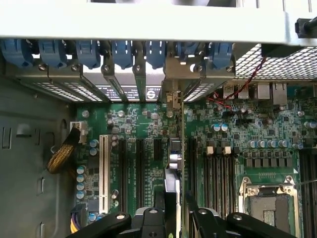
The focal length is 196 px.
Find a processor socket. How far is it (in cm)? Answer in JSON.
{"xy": [267, 203], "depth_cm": 23.6}
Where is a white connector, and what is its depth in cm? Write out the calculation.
Position in the image: (104, 166)
Edge pixels: (104, 212), (105, 135)
Apparent size = sqrt((105 - 104)^2 + (212 - 135)^2) = 77 px
Actual size ≈ 8.5 cm
Depth = focal length * actual size / apparent size = 196 * 8.5 / 77 = 21.6 cm
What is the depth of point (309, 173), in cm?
24.2
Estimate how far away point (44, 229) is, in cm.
17.1
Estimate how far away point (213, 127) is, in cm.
23.9
